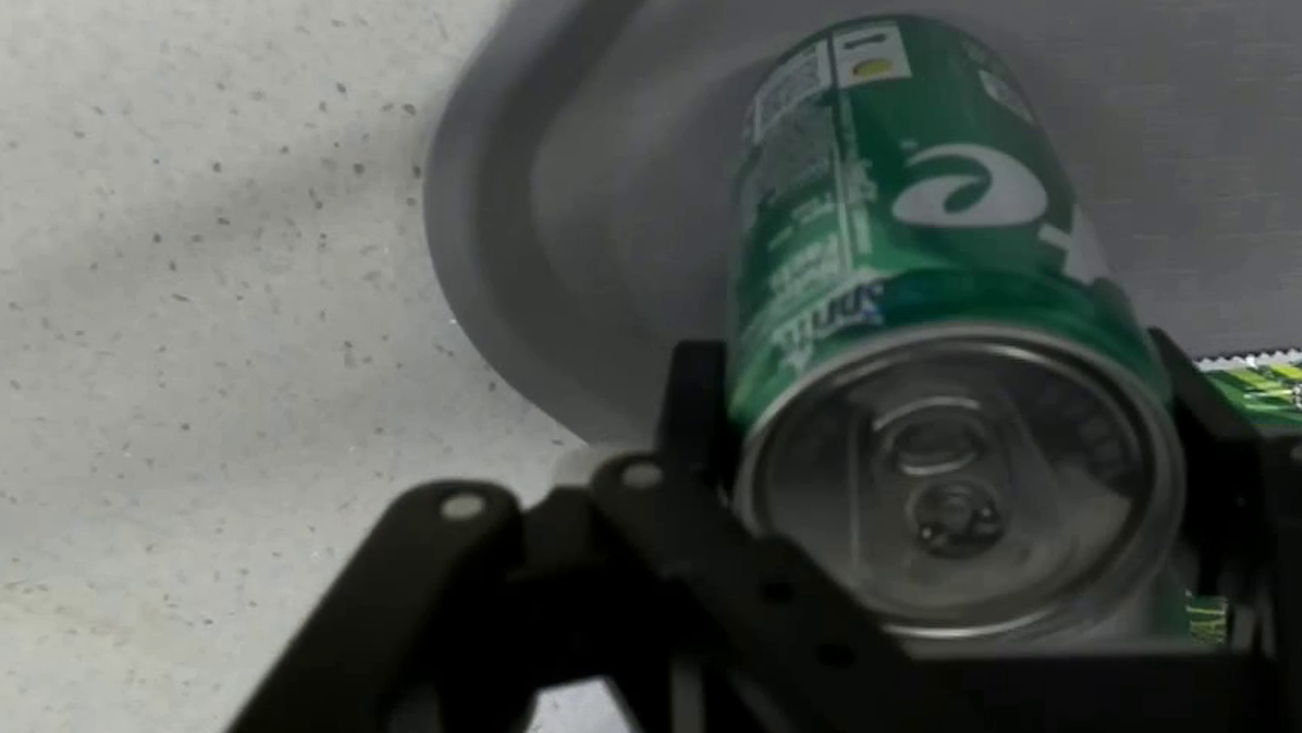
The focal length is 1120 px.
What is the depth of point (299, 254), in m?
0.267
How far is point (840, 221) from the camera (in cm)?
15.1
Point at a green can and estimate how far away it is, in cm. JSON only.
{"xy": [964, 467], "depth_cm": 14.2}
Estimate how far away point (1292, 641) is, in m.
0.085
